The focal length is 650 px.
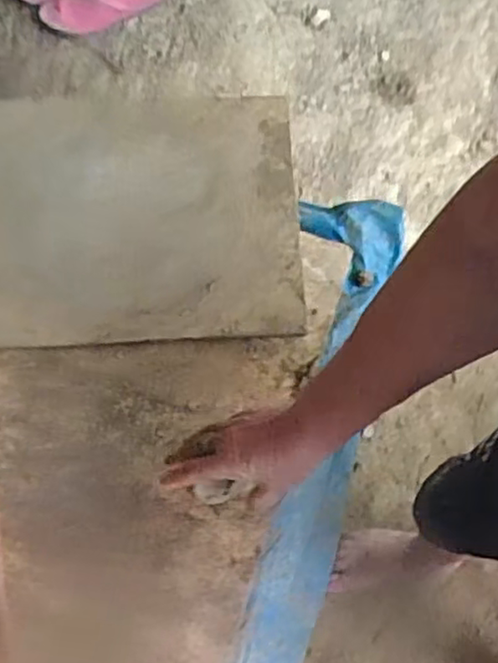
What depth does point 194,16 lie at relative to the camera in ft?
4.413

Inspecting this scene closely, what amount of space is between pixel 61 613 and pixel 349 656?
58.1cm

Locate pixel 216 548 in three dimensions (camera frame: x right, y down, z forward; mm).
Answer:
(-29, 197, 567)

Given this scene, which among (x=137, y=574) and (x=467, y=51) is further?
(x=467, y=51)

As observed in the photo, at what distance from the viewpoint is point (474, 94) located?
4.219 ft

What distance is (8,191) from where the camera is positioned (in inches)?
28.47

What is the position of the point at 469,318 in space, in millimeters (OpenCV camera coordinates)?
(126, -5, 374)

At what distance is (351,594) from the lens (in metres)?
0.975

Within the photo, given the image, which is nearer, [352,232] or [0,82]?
[352,232]

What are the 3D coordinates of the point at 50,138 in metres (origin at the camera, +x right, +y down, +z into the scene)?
(-0.214, -0.203, 0.754)

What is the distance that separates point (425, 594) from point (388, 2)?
3.689 ft

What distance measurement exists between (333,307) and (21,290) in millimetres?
313

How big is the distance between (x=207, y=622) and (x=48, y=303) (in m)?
0.345

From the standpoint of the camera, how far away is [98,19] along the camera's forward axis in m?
1.326

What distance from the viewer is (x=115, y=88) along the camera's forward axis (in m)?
1.270

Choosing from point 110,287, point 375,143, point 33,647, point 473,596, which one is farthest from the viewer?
point 375,143

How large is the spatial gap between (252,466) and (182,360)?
178 mm

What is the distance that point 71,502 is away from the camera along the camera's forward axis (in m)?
0.584

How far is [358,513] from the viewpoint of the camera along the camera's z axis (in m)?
1.022

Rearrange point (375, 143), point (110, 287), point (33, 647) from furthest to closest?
1. point (375, 143)
2. point (110, 287)
3. point (33, 647)

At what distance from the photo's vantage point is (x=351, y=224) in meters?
0.718

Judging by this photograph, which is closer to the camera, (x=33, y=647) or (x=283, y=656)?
(x=33, y=647)
